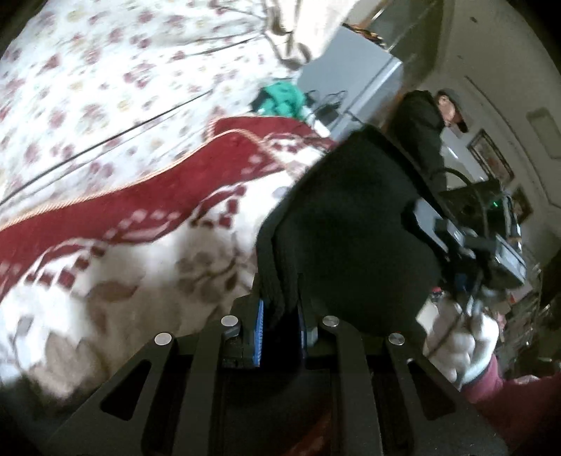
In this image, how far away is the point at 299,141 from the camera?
0.46m

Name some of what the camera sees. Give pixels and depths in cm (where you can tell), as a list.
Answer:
- blanket [140,267]: 21.4 cm
- pants [351,225]
- floral sheet [105,77]

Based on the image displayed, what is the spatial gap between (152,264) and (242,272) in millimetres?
125

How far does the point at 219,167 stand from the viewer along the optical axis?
36.0cm

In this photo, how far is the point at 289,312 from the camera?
10.1cm

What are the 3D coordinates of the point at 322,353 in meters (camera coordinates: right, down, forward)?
(0.016, 0.044, 0.067)

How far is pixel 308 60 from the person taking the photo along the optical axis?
0.48m

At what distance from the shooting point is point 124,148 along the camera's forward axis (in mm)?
263

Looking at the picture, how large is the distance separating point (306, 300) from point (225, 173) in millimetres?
312

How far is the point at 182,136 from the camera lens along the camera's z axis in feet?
1.14

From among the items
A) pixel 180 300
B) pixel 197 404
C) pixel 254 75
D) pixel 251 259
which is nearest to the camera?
pixel 197 404

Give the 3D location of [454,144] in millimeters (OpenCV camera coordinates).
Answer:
(3156, -1511, 2659)

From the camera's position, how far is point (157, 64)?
0.848 ft

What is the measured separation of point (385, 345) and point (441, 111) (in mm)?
1213

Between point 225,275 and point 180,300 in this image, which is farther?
point 225,275

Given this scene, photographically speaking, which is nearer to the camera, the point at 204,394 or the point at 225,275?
the point at 204,394

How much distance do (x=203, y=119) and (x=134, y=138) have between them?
148mm

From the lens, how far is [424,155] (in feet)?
2.50
